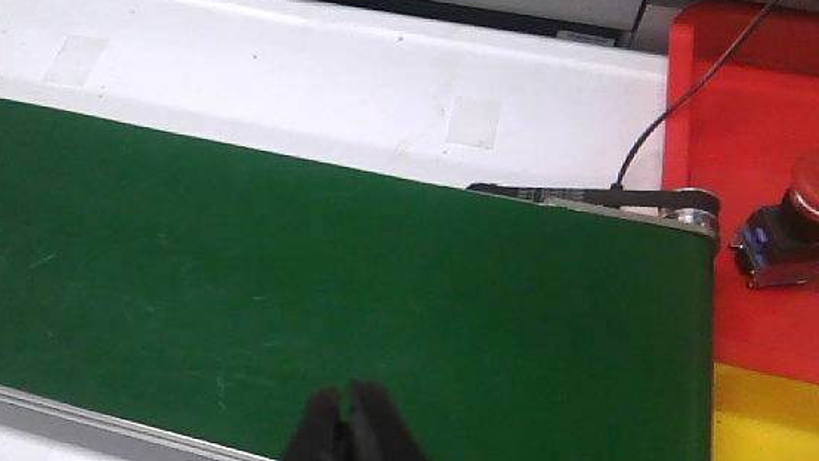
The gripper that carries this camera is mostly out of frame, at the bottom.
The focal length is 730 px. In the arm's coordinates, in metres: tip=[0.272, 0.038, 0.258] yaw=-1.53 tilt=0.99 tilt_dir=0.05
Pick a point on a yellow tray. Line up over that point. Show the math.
Yellow tray: at (765, 412)
Where the gripper would land: below the image
Offset right in the image ~ 0.190 m
Offset up in the image ~ 0.097 m
Image right, in the arm's axes = (cos(yaw), sin(yaw)) = (cos(-1.53), sin(-1.53)) = (0.041, -0.999)
Image up, in the arm's axes = (-sin(yaw), cos(yaw)) = (0.999, 0.041)
Move = offset right * image right + offset up * image up = 0.190 * (0.041, -0.999) + 0.097 * (0.999, 0.041) = (0.105, -0.186) m
Goal = tip + move = (0.272, 0.038) + (0.105, -0.186) = (0.377, -0.148) m
Length of the move = sqrt(0.105**2 + (-0.186)**2) = 0.214 m
Lined up to begin with (within 0.02 m)? 0.214 >= 0.02, so no
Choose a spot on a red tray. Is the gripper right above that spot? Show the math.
Red tray: at (735, 142)
Where the gripper would land: below the image
Offset right in the image ~ 0.229 m
Offset up in the image ~ 0.267 m
Image right, in the arm's axes = (cos(yaw), sin(yaw)) = (cos(-1.53), sin(-1.53)) = (0.041, -0.999)
Image up, in the arm's axes = (-sin(yaw), cos(yaw)) = (0.999, 0.041)
Move = offset right * image right + offset up * image up = 0.229 * (0.041, -0.999) + 0.267 * (0.999, 0.041) = (0.276, -0.218) m
Goal = tip + move = (0.272, 0.038) + (0.276, -0.218) = (0.548, -0.180) m
Length of the move = sqrt(0.276**2 + (-0.218)**2) = 0.352 m
Lined up (within 0.02 m)? 0.352 >= 0.02, so no
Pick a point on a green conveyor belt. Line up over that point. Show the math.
Green conveyor belt: at (163, 279)
Where the gripper would land: below the image
Offset right in the image ~ -0.090 m
Offset up in the image ~ 0.141 m
Image right, in the arm's axes = (cos(yaw), sin(yaw)) = (cos(-1.53), sin(-1.53)) = (0.041, -0.999)
Image up, in the arm's axes = (-sin(yaw), cos(yaw)) = (0.999, 0.041)
Move = offset right * image right + offset up * image up = -0.090 * (0.041, -0.999) + 0.141 * (0.999, 0.041) = (0.137, 0.096) m
Goal = tip + move = (0.272, 0.038) + (0.137, 0.096) = (0.409, 0.134) m
Length of the move = sqrt(0.137**2 + 0.096**2) = 0.167 m
Lined up to begin with (within 0.02 m)? 0.167 >= 0.02, so no
